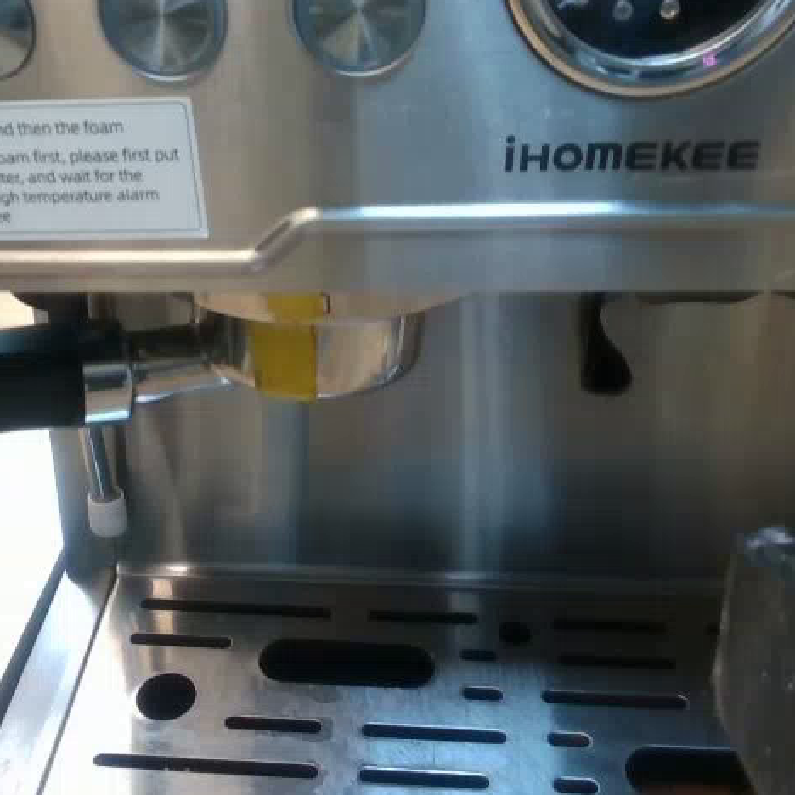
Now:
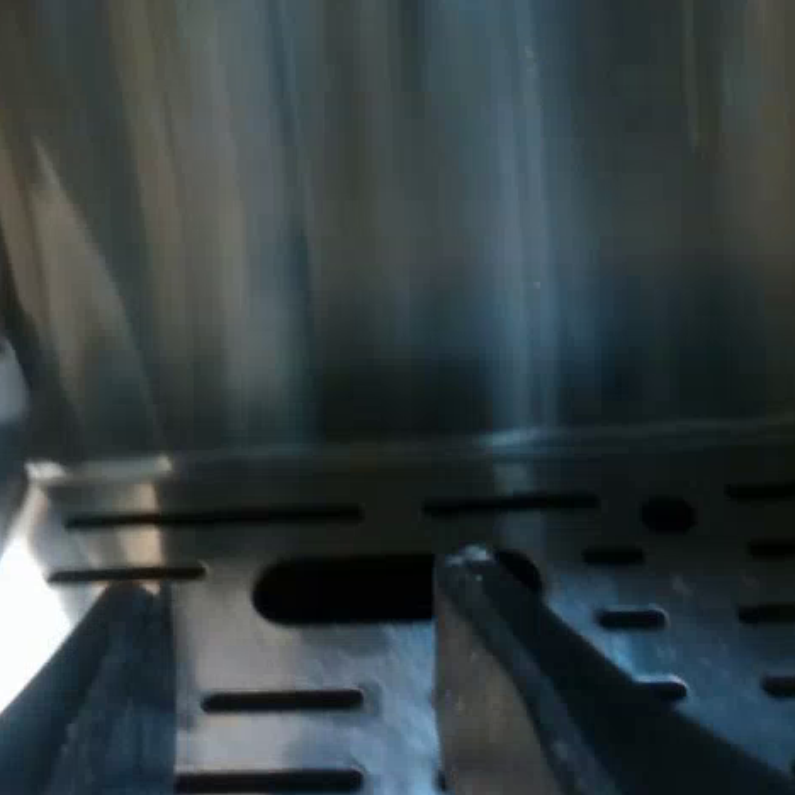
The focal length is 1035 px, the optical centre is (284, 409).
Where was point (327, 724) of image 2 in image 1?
[299, 739]
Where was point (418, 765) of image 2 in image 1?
[349, 766]
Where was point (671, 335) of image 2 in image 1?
[527, 522]
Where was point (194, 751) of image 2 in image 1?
[220, 749]
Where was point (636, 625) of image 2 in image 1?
[484, 698]
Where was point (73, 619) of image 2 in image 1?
[149, 665]
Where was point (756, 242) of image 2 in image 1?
[575, 476]
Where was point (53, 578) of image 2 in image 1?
[135, 640]
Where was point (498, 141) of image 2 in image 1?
[427, 407]
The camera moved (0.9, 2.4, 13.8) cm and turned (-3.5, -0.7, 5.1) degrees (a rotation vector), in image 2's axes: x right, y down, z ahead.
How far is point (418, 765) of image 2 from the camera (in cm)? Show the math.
In image 1: (349, 766)
Lens distortion: small
Corrected for the turn = (349, 766) rotated by (3.5, 0.7, -5.1) degrees = (389, 689)
Parallax in y = 689 - 765 = -76 px
Pixels from centre = 689 - 409 = 280 px
Depth = (focal length * move down - pixels from centre * move ahead) / parallax = (1035 * 2.4 - 280 * 13.8) / (-76) = (2484 - 3864) / (-76) = -1380 / (-76) = 18.2 cm
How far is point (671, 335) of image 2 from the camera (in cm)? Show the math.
In image 1: (527, 522)
Lens distortion: small
Corrected for the turn = (527, 522) rotated by (3.5, 0.7, -5.1) degrees = (546, 436)
Parallax in x = 546 - 671 = -125 px
Pixels from centre = 546 - 284 = 262 px
Depth = (focal length * move right - pixels from centre * move ahead) / parallax = (1035 * 0.9 - 262 * 13.8) / (-125) = (931.5 - 3615.6) / (-125) = -2684.1 / (-125) = 21.5 cm
